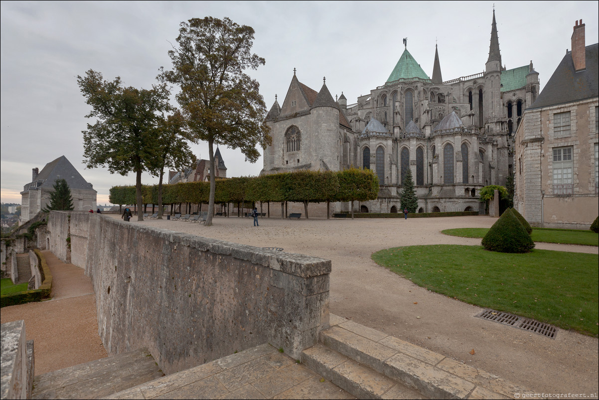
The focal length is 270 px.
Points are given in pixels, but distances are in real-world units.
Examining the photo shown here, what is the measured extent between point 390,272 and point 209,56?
17861 mm

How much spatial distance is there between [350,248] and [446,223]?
1554 cm

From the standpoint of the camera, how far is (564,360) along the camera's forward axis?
2713 mm

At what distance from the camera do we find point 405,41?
5534cm

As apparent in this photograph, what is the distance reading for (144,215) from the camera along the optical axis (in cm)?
3447

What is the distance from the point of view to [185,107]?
17.3 meters

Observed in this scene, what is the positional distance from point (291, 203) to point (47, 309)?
86.0 ft

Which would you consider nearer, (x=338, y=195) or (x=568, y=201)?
(x=568, y=201)

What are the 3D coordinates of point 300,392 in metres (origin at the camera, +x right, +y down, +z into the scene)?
(0.01, 1.60, 2.28)

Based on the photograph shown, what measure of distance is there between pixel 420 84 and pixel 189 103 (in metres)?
43.7

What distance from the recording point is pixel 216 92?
1750 centimetres

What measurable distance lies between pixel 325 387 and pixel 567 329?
2164 mm

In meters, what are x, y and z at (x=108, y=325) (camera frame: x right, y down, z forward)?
(-7.02, 4.62, 10.09)

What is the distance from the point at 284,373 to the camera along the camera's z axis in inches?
101

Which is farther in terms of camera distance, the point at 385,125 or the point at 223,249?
the point at 385,125

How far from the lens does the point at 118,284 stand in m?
9.30

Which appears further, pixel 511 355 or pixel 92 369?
pixel 92 369

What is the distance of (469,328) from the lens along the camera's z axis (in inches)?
147

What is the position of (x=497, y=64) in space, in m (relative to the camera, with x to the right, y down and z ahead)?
(33.20, -22.76, 45.91)

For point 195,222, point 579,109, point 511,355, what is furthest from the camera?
point 195,222

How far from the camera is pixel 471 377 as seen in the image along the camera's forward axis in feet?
6.77

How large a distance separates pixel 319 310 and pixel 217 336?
2.24 metres

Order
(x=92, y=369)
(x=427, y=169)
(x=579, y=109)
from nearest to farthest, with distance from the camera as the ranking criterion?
(x=579, y=109), (x=92, y=369), (x=427, y=169)
